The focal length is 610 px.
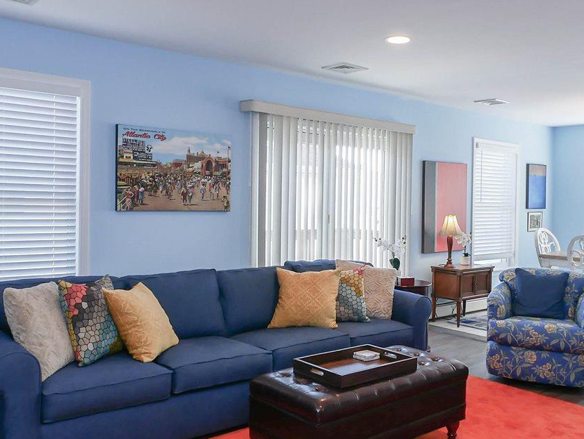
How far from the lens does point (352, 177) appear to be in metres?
6.13

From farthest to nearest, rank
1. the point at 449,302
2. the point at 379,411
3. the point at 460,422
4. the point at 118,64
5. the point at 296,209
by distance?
the point at 449,302
the point at 296,209
the point at 118,64
the point at 460,422
the point at 379,411

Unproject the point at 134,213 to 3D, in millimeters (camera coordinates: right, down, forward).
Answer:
(-1156, -51, 4809)

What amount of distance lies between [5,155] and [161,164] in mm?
1066

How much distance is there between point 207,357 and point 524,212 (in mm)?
6040

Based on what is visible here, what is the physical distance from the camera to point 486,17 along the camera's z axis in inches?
145

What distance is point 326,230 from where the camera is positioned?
233 inches

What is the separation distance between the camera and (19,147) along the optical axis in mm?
4349

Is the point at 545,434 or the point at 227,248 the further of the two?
the point at 227,248

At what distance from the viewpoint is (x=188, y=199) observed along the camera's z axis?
198 inches

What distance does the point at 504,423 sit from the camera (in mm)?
3764

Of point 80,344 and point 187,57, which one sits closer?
point 80,344

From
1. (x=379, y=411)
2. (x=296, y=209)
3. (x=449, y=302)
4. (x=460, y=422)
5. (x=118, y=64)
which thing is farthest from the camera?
(x=449, y=302)

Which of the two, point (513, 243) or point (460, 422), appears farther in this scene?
point (513, 243)

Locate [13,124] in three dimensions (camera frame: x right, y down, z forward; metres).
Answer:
(-1.81, -0.63, 4.31)

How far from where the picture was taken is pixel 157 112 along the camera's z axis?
4.90m

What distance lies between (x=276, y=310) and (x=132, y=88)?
1.98 m

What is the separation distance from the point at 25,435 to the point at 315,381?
1.39 m

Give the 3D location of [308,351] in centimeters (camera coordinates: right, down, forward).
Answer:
(13, 86, 405)

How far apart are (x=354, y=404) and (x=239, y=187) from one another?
9.01 ft

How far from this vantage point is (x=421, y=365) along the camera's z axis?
3485 mm

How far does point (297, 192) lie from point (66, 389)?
296 cm

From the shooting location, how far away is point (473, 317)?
23.5ft
